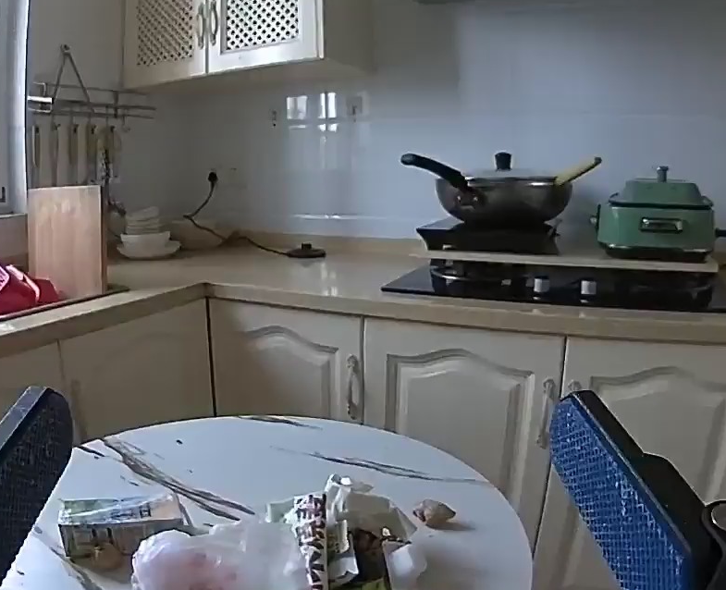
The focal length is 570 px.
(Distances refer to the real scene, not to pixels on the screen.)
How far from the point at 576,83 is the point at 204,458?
51.77 inches

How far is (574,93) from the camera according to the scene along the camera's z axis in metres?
1.41

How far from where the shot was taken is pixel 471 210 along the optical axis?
1.19m

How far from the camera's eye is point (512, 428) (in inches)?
42.47

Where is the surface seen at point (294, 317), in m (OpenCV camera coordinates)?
(-0.147, 0.049, 1.228)

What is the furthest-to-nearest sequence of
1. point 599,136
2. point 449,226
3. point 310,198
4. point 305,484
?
point 310,198
point 599,136
point 449,226
point 305,484

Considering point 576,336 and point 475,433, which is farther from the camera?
point 475,433

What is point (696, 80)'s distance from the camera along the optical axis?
1.26 metres

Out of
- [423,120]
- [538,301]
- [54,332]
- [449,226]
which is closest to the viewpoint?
[54,332]

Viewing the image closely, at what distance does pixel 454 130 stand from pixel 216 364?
914 mm

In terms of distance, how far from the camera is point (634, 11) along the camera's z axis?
1.29 metres

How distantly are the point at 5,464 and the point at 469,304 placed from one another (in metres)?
1.04

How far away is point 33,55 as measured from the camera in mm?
1322

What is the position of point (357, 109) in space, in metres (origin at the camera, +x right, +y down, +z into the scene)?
(-0.012, -0.563, 1.682)

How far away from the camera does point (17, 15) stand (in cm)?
127.8

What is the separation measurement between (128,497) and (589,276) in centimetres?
90.9

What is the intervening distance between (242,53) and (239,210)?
612 millimetres

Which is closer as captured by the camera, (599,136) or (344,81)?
(599,136)

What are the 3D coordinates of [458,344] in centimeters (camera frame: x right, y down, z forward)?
(18.3, 9.6, 108.8)

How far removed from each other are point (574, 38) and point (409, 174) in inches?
24.76

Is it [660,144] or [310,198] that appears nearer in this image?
[660,144]

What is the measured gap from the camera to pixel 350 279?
1329 millimetres

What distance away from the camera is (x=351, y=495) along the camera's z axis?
0.50 meters
